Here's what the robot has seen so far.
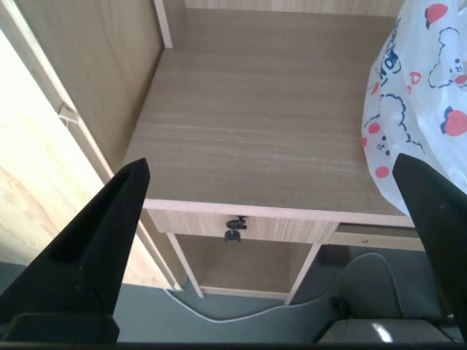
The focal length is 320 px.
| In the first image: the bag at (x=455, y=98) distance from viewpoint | 0.327 meters |
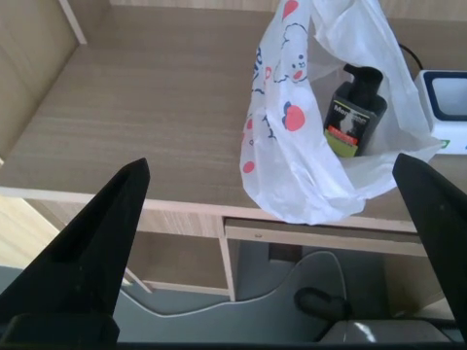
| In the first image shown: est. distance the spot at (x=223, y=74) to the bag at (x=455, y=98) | 0.367 meters |
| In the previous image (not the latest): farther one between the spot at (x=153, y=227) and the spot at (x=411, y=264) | the spot at (x=411, y=264) |
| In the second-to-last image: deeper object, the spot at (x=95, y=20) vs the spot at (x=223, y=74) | the spot at (x=223, y=74) |
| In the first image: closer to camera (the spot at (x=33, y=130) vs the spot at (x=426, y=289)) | the spot at (x=33, y=130) |
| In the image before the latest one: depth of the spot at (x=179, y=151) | 0.478 meters |
